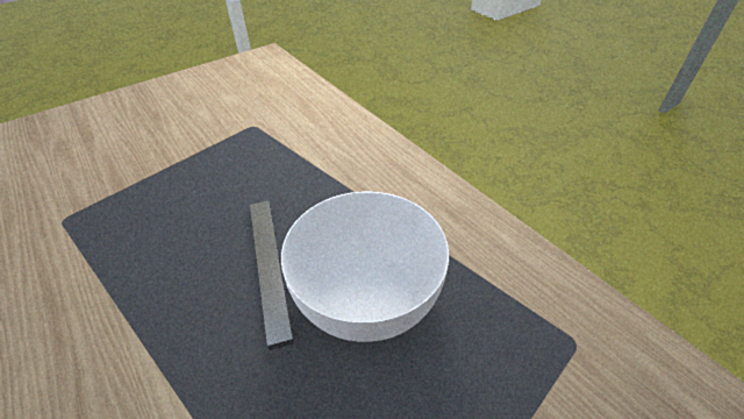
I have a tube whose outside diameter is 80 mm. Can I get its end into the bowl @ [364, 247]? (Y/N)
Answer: Y
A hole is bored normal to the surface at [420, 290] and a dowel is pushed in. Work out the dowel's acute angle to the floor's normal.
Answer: 48°
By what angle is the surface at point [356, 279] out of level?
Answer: 0°
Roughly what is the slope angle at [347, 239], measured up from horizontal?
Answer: 56°
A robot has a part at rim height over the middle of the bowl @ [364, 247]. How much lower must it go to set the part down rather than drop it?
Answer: 72 mm
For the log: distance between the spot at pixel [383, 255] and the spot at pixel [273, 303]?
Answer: 130 mm
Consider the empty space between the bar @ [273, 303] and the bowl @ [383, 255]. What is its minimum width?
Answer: 21 mm
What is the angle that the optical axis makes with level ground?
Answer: 45°
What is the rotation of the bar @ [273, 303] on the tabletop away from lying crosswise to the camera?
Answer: 74°
